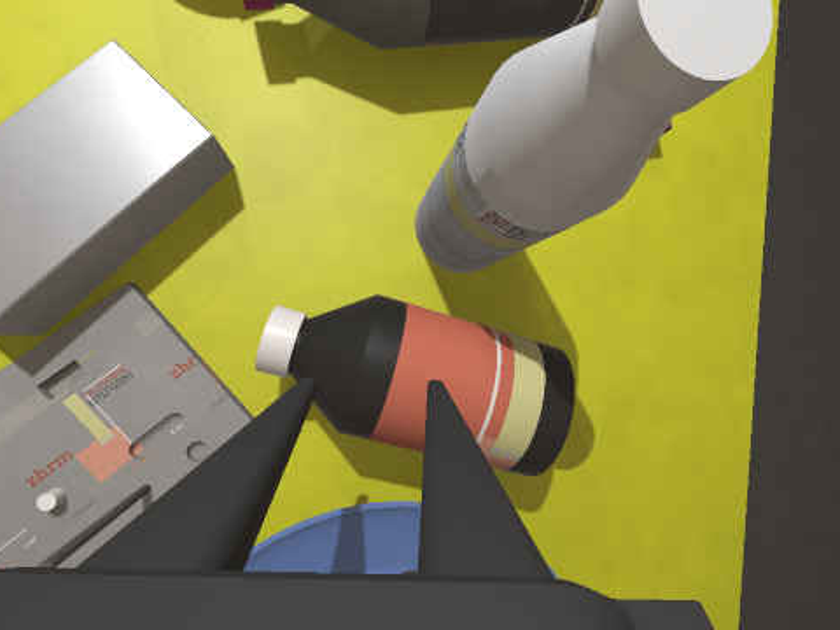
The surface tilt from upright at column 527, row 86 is 22 deg.
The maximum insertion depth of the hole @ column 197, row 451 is 0.004 metres.
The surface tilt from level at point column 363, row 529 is 21 deg.
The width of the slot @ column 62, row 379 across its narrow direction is 0.008 metres.
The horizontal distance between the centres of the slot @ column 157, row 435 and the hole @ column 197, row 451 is 0.019 metres.
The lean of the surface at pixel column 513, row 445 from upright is 60 deg.
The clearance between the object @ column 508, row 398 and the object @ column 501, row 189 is 0.028 metres.
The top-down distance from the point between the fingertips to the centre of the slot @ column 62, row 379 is 0.133 metres.
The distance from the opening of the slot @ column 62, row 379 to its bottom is 0.005 metres.
